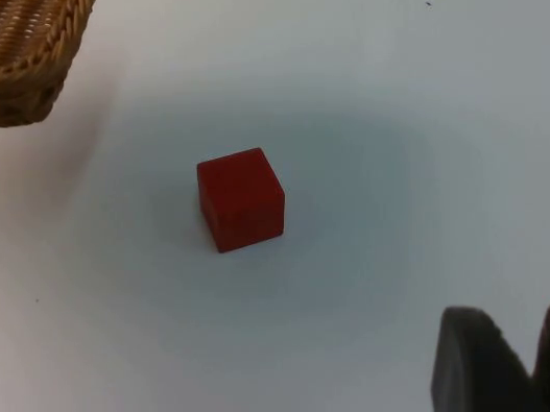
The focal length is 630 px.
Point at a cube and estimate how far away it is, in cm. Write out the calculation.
Pixel: (241, 198)
Edges: (229, 155), (254, 243)
Apparent size = √((254 − 229)² + (243 − 155)²) = 91 px
Physical size ≈ 6.7 cm
Depth = focal length × physical size ÷ apparent size = 630 × 6.7 ÷ 91 = 46.4 cm
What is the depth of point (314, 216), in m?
0.48
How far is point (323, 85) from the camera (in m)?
0.59
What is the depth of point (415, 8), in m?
0.67
